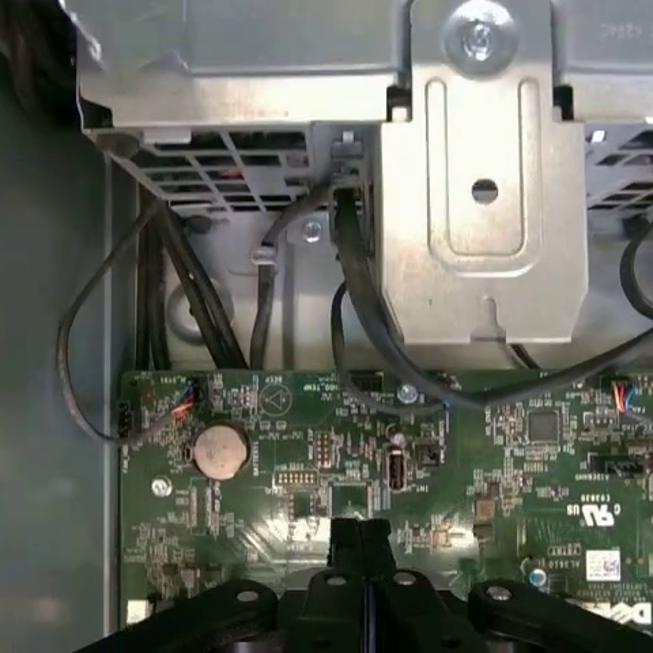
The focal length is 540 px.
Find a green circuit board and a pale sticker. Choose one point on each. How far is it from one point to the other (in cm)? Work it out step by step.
Green circuit board: pixel (306, 450), depth ≈ 20.6 cm
Pale sticker: pixel (603, 561), depth ≈ 20.3 cm
Offset across the image ≈ 12.0 cm
Depth offset = 20.6 - 20.3 = 0.3 cm
Distance = sqrt(offset across the image^2 + depth offset^2) = sqrt(12.0^2 + 0.3^2) = 12.0 cm
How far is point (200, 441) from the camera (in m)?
0.201
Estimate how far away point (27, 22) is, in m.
0.125
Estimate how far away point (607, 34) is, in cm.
12.7
